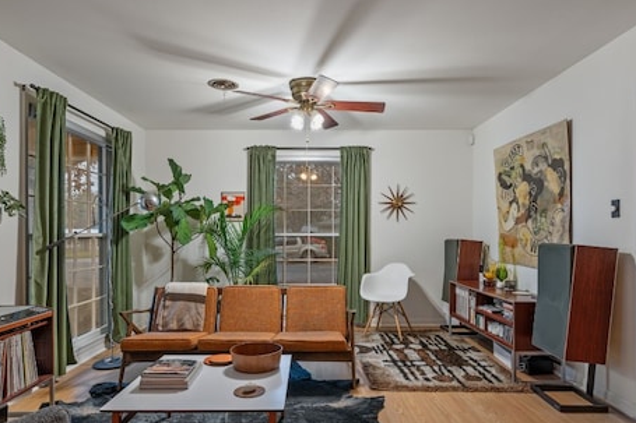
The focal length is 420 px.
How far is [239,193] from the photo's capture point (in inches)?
225

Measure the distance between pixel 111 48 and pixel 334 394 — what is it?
3163 millimetres

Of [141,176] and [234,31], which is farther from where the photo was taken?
[141,176]

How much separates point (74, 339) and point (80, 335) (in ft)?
0.48

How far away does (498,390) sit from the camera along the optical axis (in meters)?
3.33

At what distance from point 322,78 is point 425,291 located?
3.58 meters

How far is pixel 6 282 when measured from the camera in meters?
3.13

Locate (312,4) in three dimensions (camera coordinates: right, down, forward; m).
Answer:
(-0.04, -1.25, 2.65)

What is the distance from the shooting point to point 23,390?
8.68 feet

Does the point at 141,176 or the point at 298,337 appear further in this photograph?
the point at 141,176

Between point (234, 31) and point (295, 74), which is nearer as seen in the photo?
point (234, 31)

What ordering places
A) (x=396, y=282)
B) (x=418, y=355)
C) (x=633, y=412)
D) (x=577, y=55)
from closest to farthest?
1. (x=633, y=412)
2. (x=577, y=55)
3. (x=418, y=355)
4. (x=396, y=282)

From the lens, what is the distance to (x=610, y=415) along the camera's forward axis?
289cm

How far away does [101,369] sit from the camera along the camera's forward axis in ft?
12.7

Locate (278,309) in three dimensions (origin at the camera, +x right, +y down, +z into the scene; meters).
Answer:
(-0.37, 0.92, 3.88)

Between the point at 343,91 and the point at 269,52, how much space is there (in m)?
1.14

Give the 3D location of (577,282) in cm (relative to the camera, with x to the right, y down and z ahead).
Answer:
(186, 52, 301)

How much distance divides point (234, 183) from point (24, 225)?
2.72m

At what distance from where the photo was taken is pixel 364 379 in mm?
3587

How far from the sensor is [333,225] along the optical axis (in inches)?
230

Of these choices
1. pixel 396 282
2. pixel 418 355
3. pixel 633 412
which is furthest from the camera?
pixel 396 282

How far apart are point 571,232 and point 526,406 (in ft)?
4.96

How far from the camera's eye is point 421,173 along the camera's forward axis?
18.9 feet
